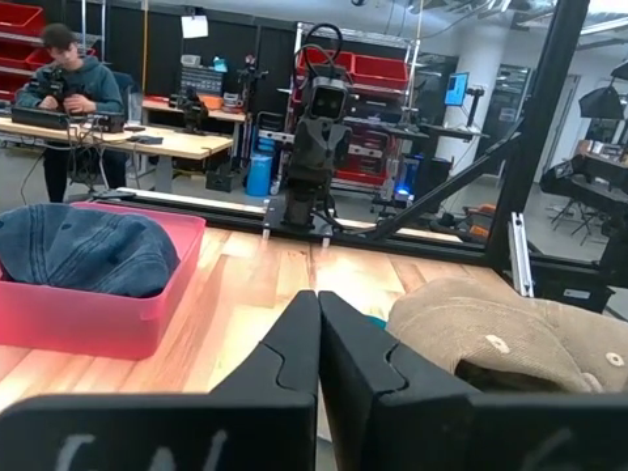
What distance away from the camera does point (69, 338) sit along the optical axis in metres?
0.372

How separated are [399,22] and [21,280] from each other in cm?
532.6

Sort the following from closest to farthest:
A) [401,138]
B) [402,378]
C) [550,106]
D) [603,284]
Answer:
[402,378] < [550,106] < [603,284] < [401,138]

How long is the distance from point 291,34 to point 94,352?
5077mm

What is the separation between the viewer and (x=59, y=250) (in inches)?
15.18

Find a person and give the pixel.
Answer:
[73, 84]

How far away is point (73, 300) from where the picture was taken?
1.170 ft

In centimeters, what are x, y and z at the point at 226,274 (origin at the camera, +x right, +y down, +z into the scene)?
(-12.5, 5.5, 59.5)

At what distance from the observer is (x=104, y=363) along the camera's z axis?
0.372 metres

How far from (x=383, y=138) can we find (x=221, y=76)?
80.01 inches

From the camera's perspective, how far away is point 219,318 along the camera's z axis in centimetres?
47.6

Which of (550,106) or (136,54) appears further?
(136,54)

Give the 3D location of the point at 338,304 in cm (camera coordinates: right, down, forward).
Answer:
(0.5, 1.5, 9.6)

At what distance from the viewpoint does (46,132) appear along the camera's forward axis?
1.943 m

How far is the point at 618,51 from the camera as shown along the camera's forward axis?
4.898 m

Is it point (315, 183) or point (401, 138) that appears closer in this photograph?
point (315, 183)

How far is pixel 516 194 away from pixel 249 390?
2.629 feet

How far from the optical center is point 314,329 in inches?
3.24
